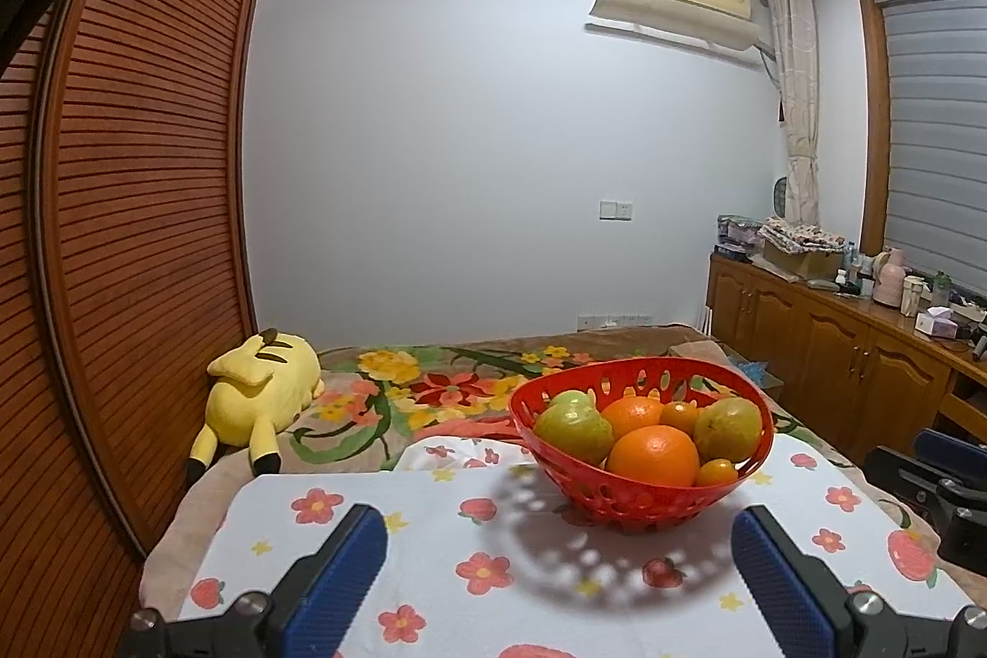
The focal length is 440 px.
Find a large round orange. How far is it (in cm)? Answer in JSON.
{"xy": [650, 454], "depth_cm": 34.8}
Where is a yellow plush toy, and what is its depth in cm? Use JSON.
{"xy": [266, 379], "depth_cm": 83.5}
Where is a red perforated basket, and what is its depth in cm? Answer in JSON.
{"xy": [638, 506], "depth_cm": 31.2}
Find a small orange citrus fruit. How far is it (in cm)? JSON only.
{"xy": [718, 470], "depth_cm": 33.8}
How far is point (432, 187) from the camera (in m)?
1.882
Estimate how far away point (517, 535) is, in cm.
36.9
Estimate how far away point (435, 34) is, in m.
1.530
